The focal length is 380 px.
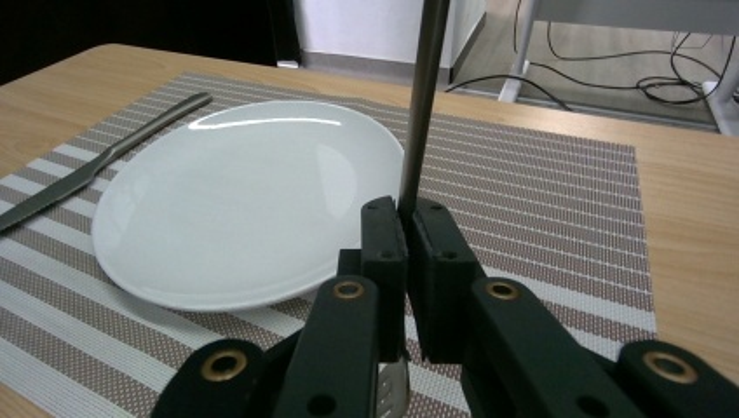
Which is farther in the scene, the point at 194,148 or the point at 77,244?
the point at 194,148

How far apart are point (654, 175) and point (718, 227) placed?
0.166ft

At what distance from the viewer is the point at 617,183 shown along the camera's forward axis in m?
0.25

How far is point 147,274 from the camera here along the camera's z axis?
7.93 inches

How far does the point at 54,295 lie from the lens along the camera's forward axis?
0.21m

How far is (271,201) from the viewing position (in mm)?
254

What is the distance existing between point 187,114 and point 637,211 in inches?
14.58

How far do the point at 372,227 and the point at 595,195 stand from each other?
214 millimetres

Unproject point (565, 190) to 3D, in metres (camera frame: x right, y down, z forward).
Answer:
(0.131, -0.012, 0.251)

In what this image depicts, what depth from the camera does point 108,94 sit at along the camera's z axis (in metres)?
0.40

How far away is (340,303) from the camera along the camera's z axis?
0.219 ft

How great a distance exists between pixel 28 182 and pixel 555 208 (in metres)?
0.39

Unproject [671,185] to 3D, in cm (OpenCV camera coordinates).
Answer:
(20.0, -1.5, 24.8)

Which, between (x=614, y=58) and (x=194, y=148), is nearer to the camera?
(x=194, y=148)

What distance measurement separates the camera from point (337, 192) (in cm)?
25.7

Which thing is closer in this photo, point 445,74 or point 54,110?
point 54,110

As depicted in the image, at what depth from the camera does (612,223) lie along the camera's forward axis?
22.8 centimetres
